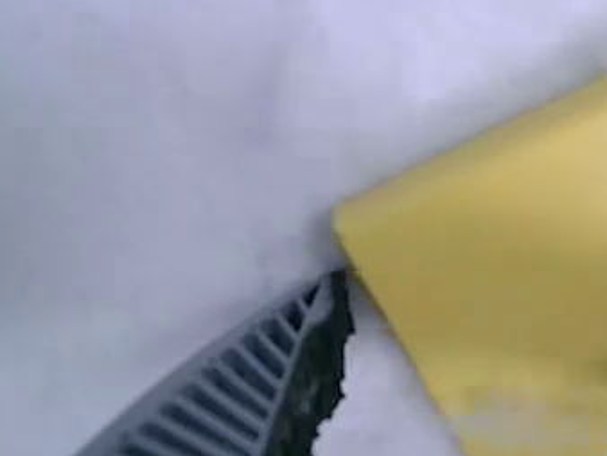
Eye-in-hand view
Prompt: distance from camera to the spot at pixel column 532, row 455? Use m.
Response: 0.127m.

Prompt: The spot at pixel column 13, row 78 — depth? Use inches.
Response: 4.4in.

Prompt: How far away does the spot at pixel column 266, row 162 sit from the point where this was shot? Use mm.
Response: 113mm.

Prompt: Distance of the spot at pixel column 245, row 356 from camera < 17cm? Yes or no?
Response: Yes.

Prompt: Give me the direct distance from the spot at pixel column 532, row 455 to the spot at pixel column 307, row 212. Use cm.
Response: 5.2cm.

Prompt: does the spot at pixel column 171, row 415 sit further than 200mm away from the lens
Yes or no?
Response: No.

